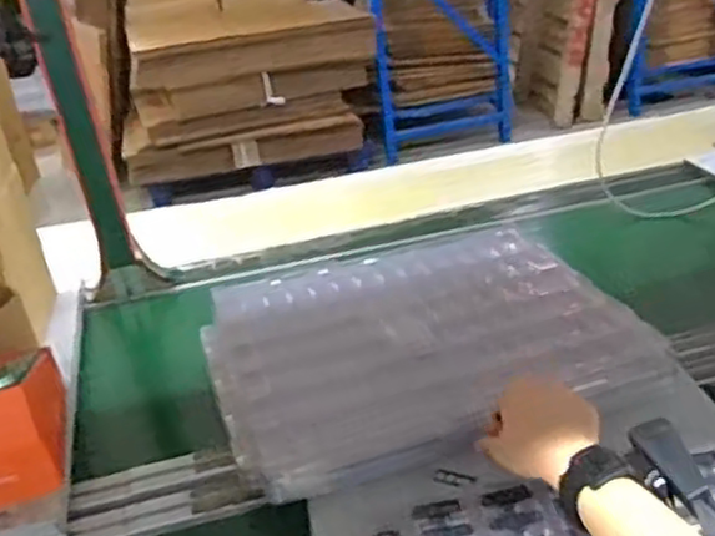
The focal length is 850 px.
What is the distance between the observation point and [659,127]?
148.7cm

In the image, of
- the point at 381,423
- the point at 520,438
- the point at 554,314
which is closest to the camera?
the point at 520,438

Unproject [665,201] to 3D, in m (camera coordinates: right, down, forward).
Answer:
(0.544, -0.117, 1.467)

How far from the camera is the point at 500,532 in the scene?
2.055 feet

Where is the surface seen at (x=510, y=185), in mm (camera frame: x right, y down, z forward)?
(271, -144, 1487)

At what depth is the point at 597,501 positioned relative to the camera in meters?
0.509

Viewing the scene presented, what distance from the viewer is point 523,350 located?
0.835m

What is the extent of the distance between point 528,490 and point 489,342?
0.743 feet

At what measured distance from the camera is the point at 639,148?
1514 mm

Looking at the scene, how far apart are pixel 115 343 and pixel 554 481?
828 millimetres

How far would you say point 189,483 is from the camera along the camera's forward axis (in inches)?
32.31

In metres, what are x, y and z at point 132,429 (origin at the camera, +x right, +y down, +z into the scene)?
(-0.326, 0.238, 1.251)

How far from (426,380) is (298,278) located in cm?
30.3

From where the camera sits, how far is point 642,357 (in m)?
0.805

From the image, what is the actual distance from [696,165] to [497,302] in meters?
0.677

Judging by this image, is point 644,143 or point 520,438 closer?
point 520,438

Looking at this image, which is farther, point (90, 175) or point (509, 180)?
point (509, 180)

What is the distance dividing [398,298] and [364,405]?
21.5cm

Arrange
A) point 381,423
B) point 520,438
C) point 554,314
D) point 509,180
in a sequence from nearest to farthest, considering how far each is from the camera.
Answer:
1. point 520,438
2. point 381,423
3. point 554,314
4. point 509,180

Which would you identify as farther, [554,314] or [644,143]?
[644,143]

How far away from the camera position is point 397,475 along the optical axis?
0.724 metres

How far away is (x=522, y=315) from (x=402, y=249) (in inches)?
9.64

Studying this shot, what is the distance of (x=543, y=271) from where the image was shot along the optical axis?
976 mm
